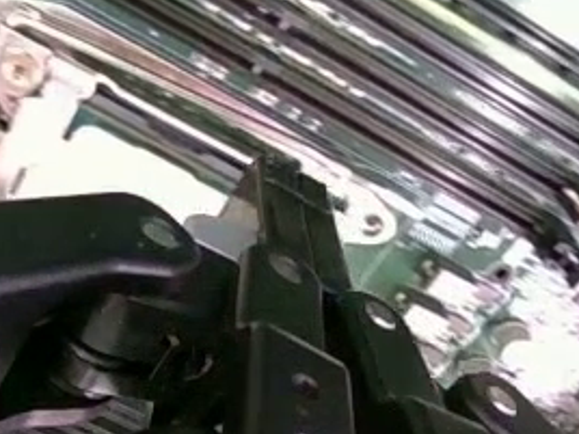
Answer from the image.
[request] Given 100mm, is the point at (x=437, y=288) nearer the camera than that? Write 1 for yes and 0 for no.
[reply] 0
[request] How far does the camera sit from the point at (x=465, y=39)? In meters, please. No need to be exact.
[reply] It's roughly 0.17m from the lens.
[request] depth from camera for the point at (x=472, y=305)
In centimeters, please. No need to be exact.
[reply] It's 20cm away.
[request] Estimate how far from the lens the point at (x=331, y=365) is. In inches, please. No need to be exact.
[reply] Estimated at 4in.
